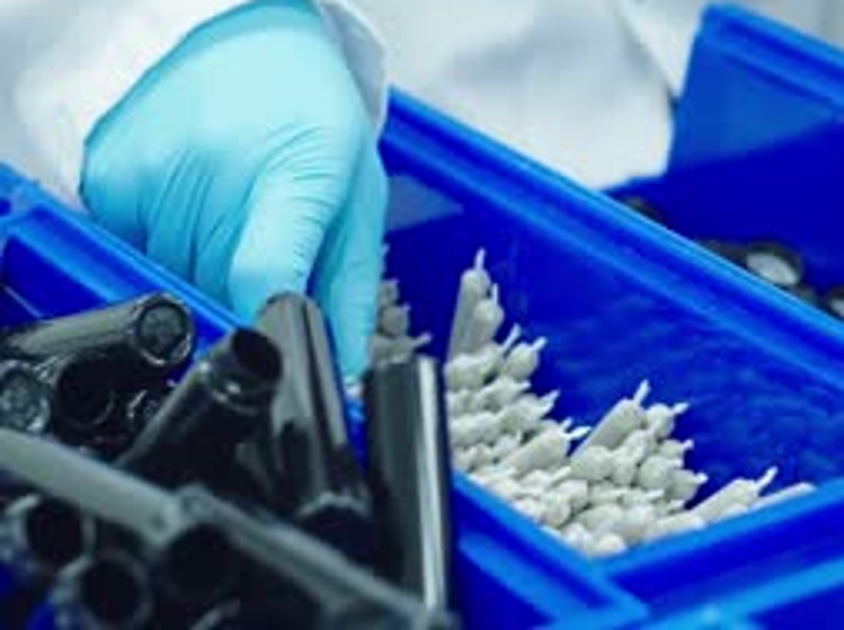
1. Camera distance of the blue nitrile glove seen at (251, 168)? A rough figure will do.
1.6 m
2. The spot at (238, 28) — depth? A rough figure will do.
1.6 m
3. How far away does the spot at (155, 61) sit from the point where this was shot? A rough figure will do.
1.6 m
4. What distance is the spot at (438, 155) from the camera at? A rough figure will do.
1.7 m
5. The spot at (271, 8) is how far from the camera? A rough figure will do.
1.6 m
